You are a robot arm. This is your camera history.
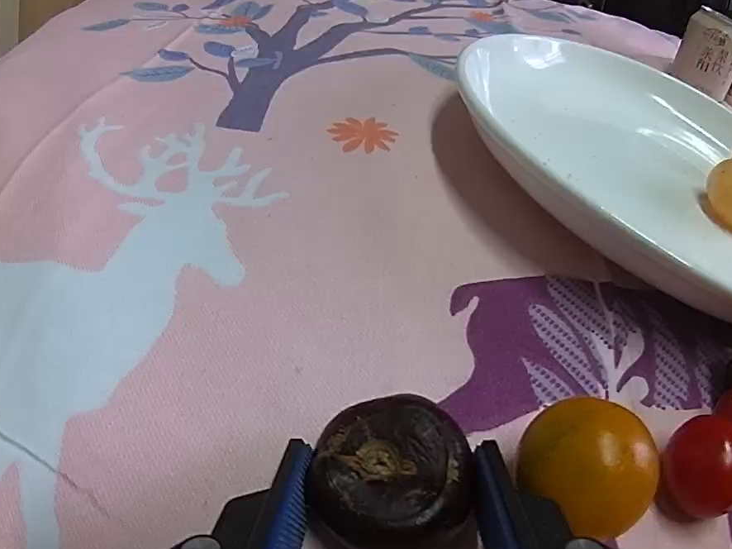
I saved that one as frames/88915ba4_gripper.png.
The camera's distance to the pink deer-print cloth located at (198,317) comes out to 15.2 centimeters.
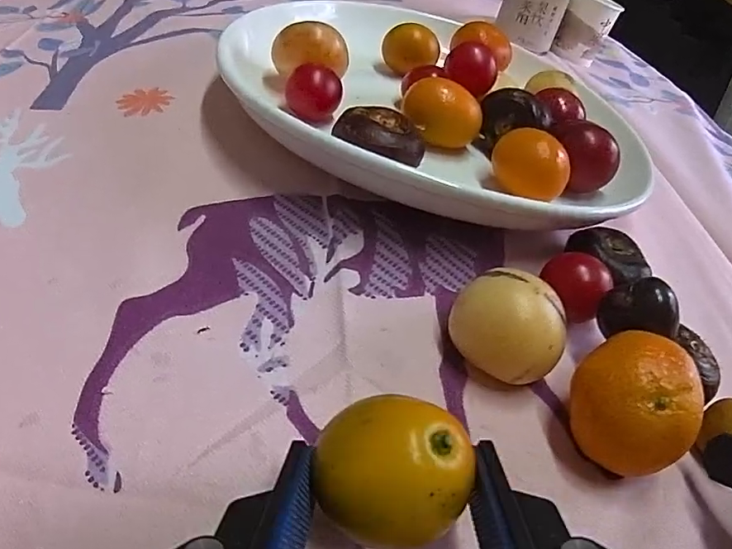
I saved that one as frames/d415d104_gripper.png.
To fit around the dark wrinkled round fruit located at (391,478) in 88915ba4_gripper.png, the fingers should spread 3.9 centimeters.
